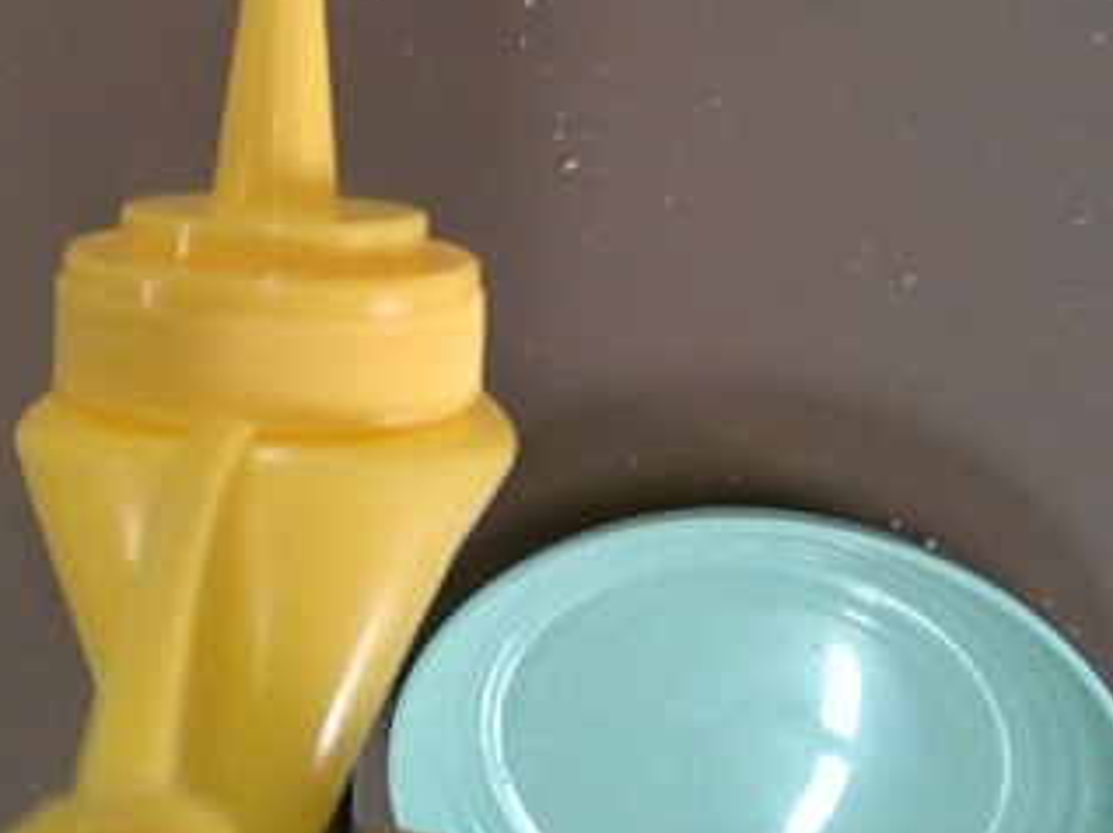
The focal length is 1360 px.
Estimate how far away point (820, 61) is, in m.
0.303
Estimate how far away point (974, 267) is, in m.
0.313
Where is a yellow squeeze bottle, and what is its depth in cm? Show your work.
Location: (267, 446)
Edge pixels: (17, 442), (429, 598)
Size in pixels = sqrt((429 - 17)**2 + (598 - 442)**2) = 441 px
True size ~ 4.2 cm
Distance from the camera = focal length * true size / size in pixels = 1360 * 4.2 / 441 = 13.0 cm
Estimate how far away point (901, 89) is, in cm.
30.2
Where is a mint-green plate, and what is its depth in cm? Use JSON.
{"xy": [782, 726], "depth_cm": 37.3}
